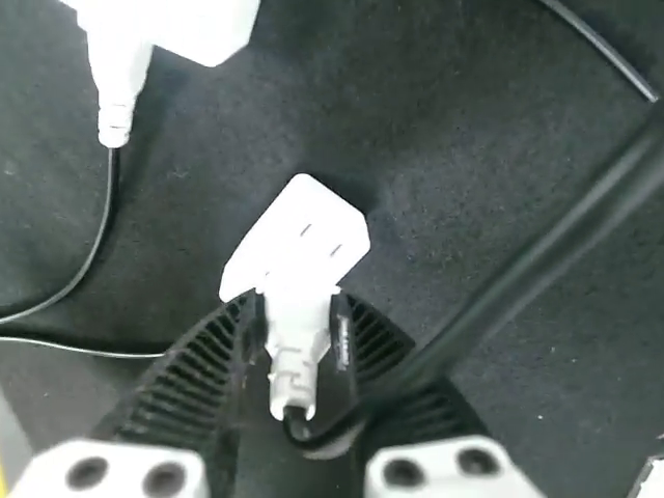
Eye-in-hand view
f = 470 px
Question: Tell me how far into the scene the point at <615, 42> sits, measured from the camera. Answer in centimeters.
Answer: 13.2 centimeters.

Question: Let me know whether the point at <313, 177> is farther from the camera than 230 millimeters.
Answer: No.

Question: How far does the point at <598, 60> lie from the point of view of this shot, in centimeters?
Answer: 13.5 centimeters.

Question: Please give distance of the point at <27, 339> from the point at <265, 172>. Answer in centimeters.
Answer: 12.8 centimeters.

